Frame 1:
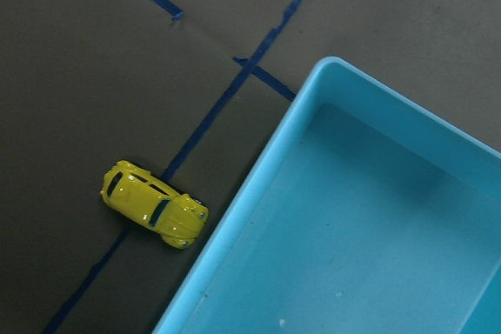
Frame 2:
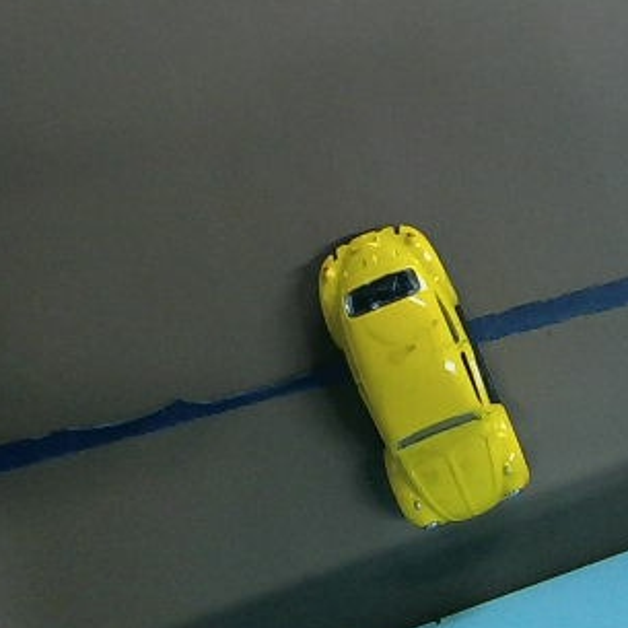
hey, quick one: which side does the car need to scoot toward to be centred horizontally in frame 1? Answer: right
